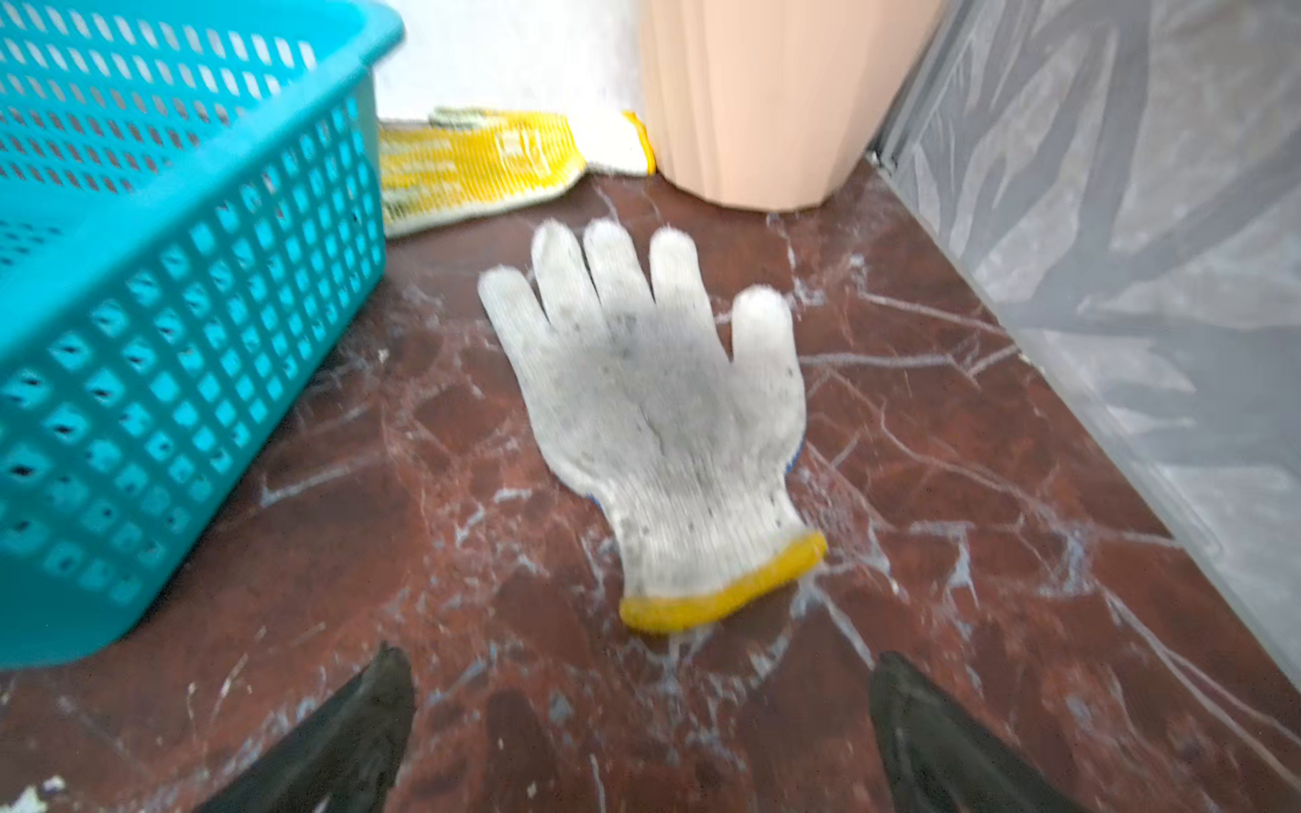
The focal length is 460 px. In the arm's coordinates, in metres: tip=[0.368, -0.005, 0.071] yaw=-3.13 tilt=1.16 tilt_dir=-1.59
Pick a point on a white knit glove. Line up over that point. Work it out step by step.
White knit glove: at (655, 423)
Going straight down, the gripper lands at: (626, 718)
Error right in the picture: about 0.010 m
Error up in the picture: about 0.102 m
Picture right, in the arm's axes = (cos(yaw), sin(yaw)) = (cos(-3.13), sin(-3.13)) = (-1.000, -0.012)
Picture up, in the arm's axes = (-sin(yaw), cos(yaw)) = (0.012, -1.000)
Move = error right * picture right + error up * picture up = 0.010 * (-1.000, -0.012) + 0.102 * (0.012, -1.000) = (-0.009, -0.102) m
New position = tip + move = (0.368, -0.005) + (-0.009, -0.102) = (0.359, -0.107) m
Distance to move = sqrt((-0.009)^2 + (-0.102)^2) = 0.102 m
Lined up before the move (within 0.02 m)? 0.102 >= 0.02, so no
